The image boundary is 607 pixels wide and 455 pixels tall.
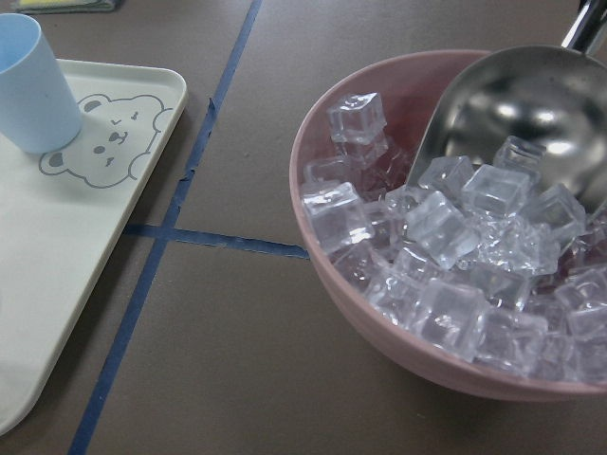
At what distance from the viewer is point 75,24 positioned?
0.46m

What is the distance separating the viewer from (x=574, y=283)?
0.636 feet

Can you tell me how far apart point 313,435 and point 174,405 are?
0.268 ft

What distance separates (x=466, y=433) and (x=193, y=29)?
1.386 ft

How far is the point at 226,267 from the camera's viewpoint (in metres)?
0.30

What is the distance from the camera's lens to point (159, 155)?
0.35 m

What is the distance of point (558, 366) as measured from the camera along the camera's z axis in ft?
0.56

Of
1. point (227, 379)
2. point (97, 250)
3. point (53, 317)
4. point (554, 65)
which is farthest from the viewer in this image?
point (97, 250)

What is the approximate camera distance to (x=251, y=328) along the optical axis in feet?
0.91

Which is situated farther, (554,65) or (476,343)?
(554,65)

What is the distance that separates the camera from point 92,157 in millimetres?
359

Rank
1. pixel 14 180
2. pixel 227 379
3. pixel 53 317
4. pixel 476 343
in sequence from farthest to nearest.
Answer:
pixel 14 180 > pixel 53 317 > pixel 227 379 > pixel 476 343

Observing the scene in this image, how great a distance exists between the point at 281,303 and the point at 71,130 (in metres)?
0.23

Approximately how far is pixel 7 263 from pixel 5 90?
4.79 inches

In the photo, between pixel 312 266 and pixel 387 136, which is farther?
pixel 312 266

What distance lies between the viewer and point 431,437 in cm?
23.7

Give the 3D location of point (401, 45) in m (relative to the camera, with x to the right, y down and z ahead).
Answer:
(0.090, -0.170, 0.408)

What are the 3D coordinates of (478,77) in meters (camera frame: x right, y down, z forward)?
(0.090, -0.079, 0.228)

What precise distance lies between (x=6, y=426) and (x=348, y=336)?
0.663 feet

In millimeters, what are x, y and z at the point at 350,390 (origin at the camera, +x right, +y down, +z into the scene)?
(27, 92, 253)

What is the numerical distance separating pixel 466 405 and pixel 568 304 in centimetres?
8.8

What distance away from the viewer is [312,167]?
0.772ft

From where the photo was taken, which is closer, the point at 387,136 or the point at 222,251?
the point at 387,136
